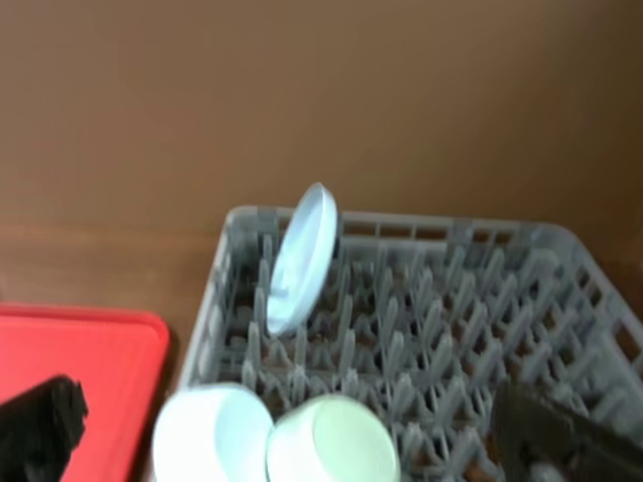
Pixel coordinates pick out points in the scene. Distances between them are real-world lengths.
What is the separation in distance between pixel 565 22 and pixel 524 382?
1.410 ft

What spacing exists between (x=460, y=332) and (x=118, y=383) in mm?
440

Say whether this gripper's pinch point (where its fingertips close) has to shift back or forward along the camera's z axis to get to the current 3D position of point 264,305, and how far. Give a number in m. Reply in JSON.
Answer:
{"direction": "forward", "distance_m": 0.419}

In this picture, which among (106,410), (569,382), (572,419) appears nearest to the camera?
(572,419)

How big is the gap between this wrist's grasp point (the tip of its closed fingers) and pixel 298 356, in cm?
40.9

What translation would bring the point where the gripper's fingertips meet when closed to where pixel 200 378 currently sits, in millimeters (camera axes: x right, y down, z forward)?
(-118, 108, 346)

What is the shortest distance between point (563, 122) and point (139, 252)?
2.142 feet

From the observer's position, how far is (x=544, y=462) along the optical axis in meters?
0.082

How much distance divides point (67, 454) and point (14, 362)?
54.8 centimetres

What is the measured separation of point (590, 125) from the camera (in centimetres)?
61.9

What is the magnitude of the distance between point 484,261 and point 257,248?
1.114 ft

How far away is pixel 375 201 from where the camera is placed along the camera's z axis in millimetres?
690

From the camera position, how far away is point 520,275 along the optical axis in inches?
25.92

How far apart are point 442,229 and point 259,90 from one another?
0.329 meters

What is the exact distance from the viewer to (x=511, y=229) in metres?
0.650

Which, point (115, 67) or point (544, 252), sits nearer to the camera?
point (115, 67)

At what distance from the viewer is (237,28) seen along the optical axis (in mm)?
520

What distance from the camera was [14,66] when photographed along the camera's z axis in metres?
0.544

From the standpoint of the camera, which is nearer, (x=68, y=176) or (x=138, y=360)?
(x=138, y=360)

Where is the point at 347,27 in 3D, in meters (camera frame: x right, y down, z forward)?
(0.031, -0.257, 0.525)

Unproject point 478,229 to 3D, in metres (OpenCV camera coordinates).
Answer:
(0.227, -0.017, 0.652)

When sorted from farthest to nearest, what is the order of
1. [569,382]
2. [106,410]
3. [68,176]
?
[68,176] → [569,382] → [106,410]

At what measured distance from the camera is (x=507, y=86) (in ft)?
1.908

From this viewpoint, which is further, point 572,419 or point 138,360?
point 138,360

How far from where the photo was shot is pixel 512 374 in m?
0.550

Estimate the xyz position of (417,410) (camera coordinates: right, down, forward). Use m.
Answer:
(0.107, 0.191, 0.498)

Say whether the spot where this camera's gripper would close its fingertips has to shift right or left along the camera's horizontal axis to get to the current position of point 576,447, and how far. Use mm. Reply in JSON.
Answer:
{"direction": "right", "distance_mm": 49}
